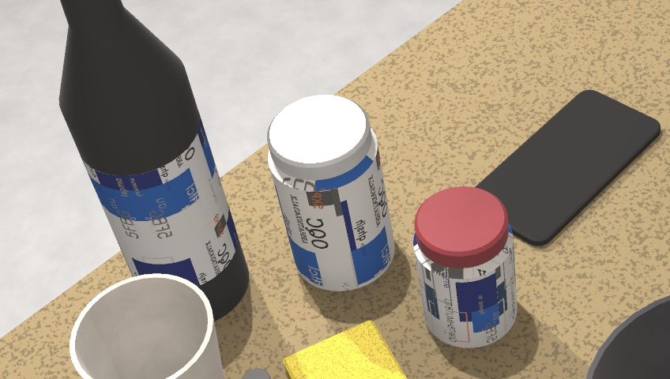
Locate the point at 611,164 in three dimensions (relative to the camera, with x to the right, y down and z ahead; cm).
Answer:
(19.5, -1.8, 83.0)

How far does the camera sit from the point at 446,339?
746 millimetres

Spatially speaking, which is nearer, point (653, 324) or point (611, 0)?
point (653, 324)

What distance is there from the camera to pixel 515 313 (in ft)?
2.466

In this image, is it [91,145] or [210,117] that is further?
[210,117]

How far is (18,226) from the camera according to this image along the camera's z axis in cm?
186.3

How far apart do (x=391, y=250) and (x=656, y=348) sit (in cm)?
20.1

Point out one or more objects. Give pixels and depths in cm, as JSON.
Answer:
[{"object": "jar", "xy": [465, 266], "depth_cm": 68.9}]

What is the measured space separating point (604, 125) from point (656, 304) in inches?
9.66

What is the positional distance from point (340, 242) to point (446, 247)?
0.092 metres

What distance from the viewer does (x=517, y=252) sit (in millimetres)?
799

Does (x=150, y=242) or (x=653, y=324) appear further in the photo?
(x=150, y=242)

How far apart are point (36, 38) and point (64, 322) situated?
1476mm

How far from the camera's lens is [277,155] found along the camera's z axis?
2.359 feet

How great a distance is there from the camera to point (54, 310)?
82.4 centimetres

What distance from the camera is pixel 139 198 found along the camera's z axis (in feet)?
2.305

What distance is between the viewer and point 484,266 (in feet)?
2.277

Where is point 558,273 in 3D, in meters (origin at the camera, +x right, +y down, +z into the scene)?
(0.149, 0.056, 0.782)
